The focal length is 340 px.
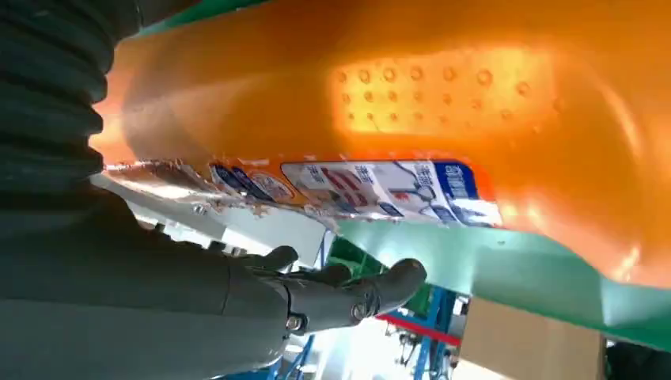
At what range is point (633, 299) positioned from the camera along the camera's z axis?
31.1cm

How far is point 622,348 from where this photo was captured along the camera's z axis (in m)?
0.624
